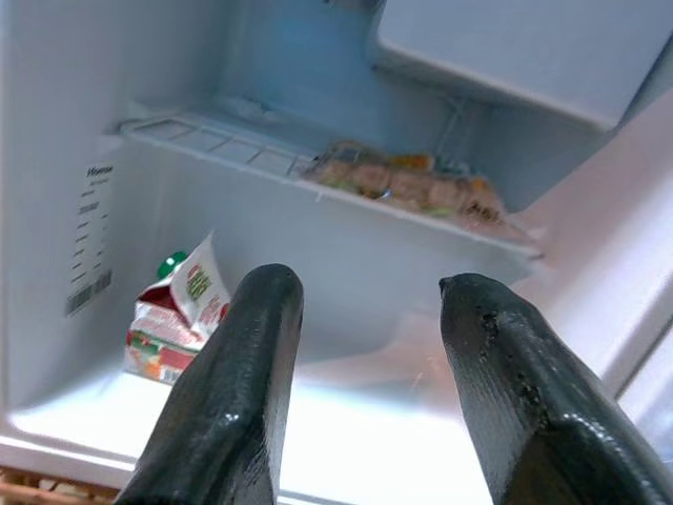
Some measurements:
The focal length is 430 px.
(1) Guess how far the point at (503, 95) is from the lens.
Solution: It's 314mm away.
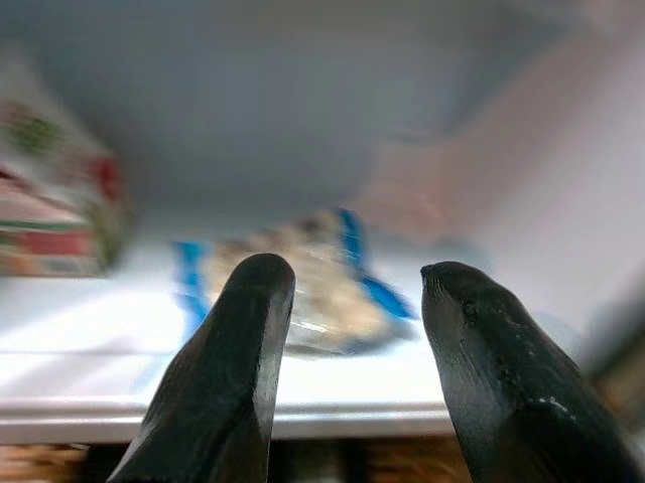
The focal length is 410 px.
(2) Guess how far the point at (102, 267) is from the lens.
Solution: It's 225mm away.
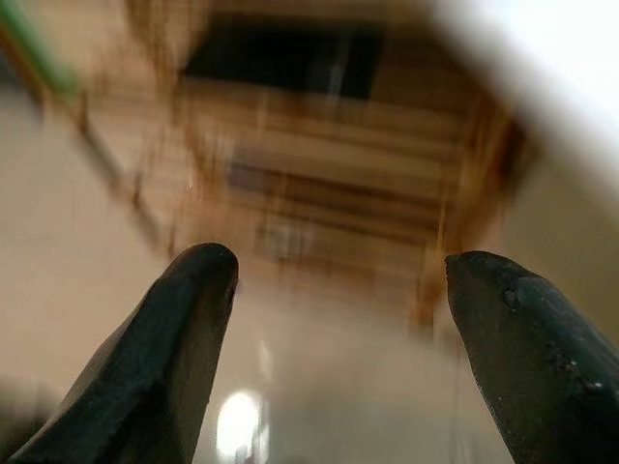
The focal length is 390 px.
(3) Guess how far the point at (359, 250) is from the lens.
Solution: It's 914mm away.
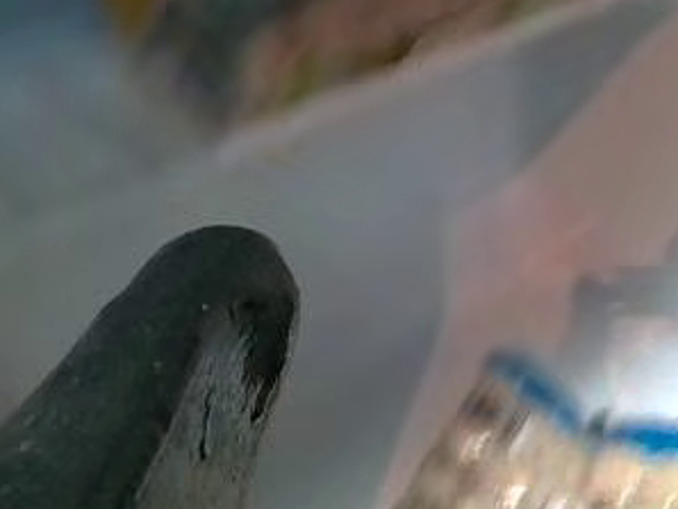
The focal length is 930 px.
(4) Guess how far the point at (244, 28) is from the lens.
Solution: It's 255mm away.
